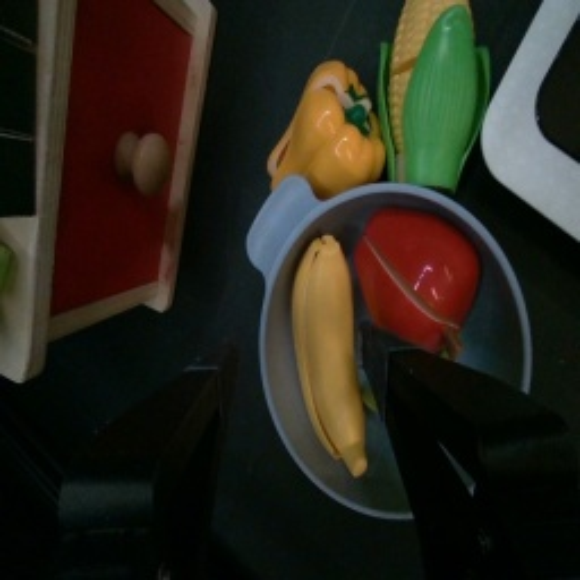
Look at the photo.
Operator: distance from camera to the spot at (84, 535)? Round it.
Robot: 7 centimetres
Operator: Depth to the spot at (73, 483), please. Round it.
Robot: 7 centimetres
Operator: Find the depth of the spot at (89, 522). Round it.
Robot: 7 centimetres
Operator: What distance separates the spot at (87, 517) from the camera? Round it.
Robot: 7 centimetres
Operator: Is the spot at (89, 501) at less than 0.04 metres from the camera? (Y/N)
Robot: N
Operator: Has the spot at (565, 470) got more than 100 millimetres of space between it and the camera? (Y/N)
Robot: N
